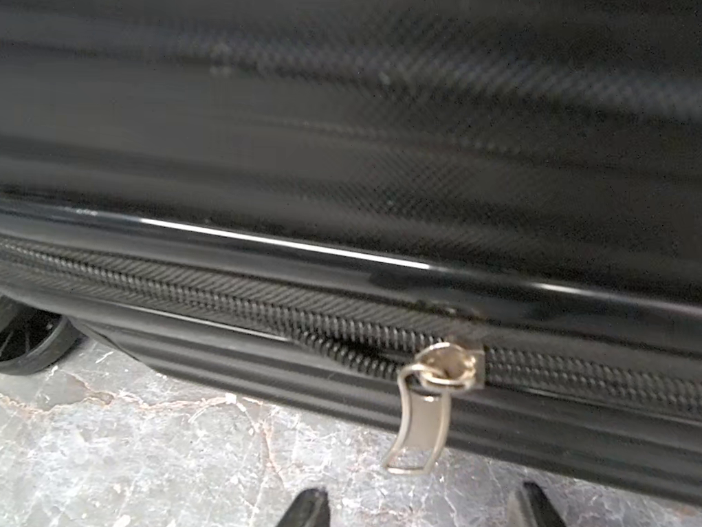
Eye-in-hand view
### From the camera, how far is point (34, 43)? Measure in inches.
Somewhere near 2.7 inches.

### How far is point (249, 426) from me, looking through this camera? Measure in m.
About 0.204 metres.

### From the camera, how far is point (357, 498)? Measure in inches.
Depth: 7.1 inches.

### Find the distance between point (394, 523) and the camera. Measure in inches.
Estimated at 6.8 inches.

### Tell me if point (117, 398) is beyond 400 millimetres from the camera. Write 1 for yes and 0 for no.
0

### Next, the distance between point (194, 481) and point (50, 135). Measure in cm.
It comes to 15.4 centimetres.

